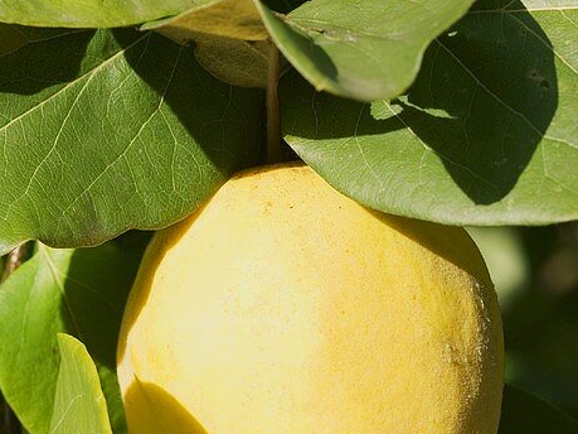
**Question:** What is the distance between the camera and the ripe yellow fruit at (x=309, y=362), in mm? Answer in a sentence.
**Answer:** The camera is separated from the ripe yellow fruit at (x=309, y=362) by 393 mm.

